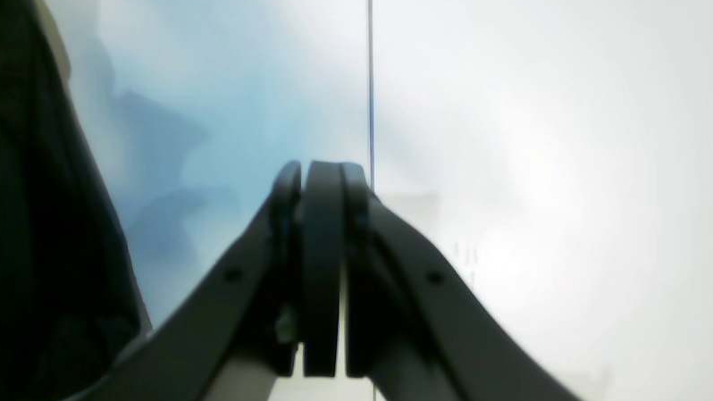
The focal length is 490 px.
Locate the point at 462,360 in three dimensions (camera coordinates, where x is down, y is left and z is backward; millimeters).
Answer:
(22, -14, -66)

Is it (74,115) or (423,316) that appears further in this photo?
(74,115)

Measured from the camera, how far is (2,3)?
6.21 inches

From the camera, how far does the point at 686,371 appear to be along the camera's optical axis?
18.4 cm

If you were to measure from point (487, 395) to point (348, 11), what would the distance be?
0.130 metres

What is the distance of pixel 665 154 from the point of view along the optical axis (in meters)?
0.166

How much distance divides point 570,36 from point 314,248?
0.388 feet

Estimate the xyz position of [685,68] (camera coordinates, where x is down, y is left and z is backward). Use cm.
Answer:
(-4.0, -10.2, -16.0)

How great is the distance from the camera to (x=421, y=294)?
3.09 inches

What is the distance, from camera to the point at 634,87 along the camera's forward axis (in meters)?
0.162

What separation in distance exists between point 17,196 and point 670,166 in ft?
0.738

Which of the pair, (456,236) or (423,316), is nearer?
(423,316)

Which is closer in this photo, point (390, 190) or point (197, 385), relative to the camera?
point (197, 385)

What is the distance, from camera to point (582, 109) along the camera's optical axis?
164 millimetres

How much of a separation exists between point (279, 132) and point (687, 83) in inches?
5.13

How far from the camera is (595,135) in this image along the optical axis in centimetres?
16.6

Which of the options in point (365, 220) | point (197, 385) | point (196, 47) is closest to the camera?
point (197, 385)

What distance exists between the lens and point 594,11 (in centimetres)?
15.7

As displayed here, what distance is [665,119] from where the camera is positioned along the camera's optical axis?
6.45 inches

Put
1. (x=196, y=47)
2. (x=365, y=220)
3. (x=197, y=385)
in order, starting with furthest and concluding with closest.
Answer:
1. (x=196, y=47)
2. (x=365, y=220)
3. (x=197, y=385)

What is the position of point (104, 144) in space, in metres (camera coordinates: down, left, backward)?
(-0.020, 0.088, -0.169)

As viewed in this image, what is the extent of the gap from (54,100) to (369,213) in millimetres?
129

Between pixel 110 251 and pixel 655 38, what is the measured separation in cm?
19.5
